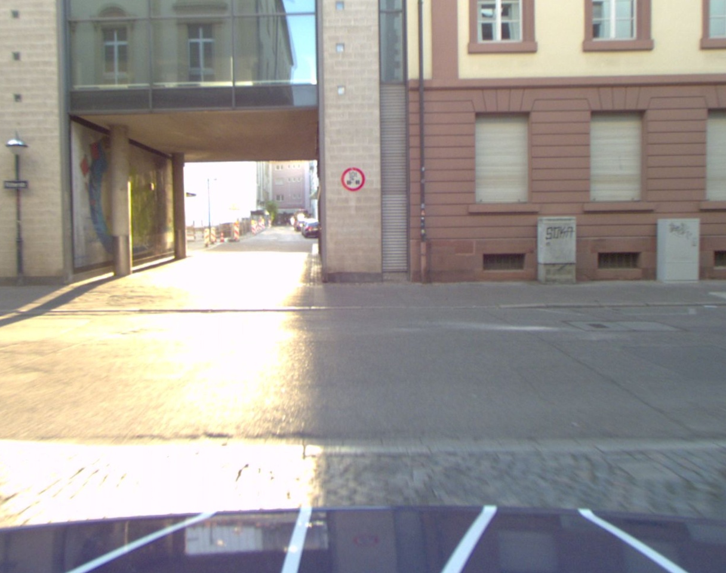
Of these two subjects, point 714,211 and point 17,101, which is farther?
point 714,211

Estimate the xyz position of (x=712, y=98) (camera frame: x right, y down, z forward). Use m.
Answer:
(7.96, -4.39, 13.16)

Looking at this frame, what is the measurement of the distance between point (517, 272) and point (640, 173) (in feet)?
12.1

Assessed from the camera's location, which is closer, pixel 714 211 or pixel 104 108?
pixel 104 108

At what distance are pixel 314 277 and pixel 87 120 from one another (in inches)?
286

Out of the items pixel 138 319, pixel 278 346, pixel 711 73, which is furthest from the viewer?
pixel 711 73

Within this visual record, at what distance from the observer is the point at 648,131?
13198 millimetres

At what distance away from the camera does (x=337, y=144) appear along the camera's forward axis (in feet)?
42.4

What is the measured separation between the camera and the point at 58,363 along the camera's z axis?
6.84 meters

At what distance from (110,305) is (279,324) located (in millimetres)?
4230

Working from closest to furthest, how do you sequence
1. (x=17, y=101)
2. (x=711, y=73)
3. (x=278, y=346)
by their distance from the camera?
(x=278, y=346) < (x=17, y=101) < (x=711, y=73)

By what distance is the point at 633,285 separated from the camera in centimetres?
1358

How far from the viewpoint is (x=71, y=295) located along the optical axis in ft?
39.8

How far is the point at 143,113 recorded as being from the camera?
1237 cm

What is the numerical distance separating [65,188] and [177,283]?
3.61 m

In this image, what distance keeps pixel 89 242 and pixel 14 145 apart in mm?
3135

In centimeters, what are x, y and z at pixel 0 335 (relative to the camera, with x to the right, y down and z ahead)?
(-601, 82, 846)

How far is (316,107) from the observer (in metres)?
12.6

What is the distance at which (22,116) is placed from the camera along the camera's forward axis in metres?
11.9

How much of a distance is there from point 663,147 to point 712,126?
4.63ft

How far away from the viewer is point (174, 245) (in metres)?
22.1

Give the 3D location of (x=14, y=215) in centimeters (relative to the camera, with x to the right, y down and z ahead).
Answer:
(-848, -169, 1217)
